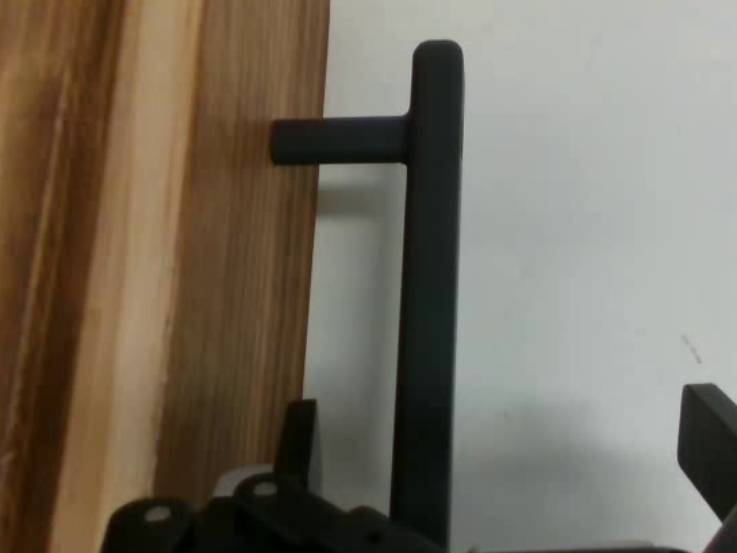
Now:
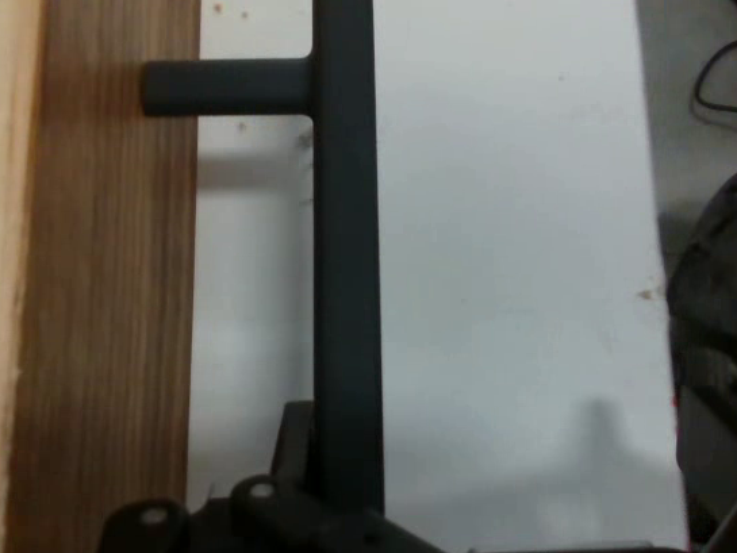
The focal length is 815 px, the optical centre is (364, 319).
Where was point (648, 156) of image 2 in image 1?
out of view
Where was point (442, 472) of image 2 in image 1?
out of view
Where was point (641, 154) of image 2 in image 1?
out of view
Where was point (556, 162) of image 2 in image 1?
out of view
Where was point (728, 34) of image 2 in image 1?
out of view
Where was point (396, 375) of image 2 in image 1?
out of view
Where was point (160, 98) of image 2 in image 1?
moved
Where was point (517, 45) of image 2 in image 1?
out of view
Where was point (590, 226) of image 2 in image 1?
out of view
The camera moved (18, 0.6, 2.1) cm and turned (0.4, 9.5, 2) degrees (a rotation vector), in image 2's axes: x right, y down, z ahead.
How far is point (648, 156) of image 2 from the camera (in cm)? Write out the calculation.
Same point in image 1: out of view, so can't triangulate
Estimated depth ≈ 24.9 cm
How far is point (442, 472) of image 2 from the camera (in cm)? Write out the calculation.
Same point in image 1: out of view, so can't triangulate
Estimated depth ≈ 22.9 cm
